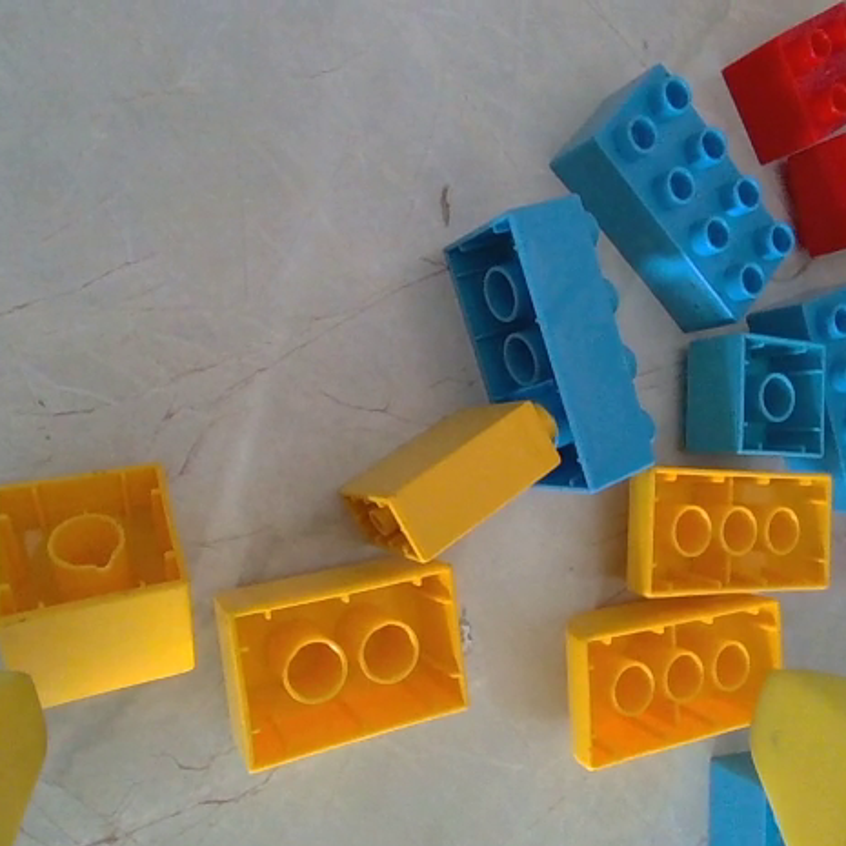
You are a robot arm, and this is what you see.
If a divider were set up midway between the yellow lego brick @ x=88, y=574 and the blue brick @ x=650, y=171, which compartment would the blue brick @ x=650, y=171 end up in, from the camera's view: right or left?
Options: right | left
right
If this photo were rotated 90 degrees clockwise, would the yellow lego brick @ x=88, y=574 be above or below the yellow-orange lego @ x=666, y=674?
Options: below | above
above
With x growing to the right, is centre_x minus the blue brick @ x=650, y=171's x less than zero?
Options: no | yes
yes
